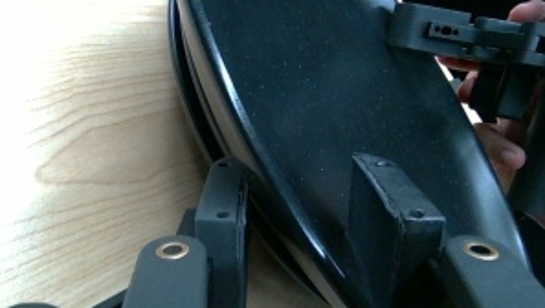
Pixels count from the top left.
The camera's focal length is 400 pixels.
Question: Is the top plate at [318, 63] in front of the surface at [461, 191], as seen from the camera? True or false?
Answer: True.

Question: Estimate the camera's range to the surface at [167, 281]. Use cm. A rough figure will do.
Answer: 6 cm.

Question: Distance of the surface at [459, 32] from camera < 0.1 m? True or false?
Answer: False.

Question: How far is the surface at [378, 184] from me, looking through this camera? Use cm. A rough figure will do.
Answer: 9 cm.

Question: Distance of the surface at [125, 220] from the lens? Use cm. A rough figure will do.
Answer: 12 cm.

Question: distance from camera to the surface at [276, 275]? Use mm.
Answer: 155 mm.

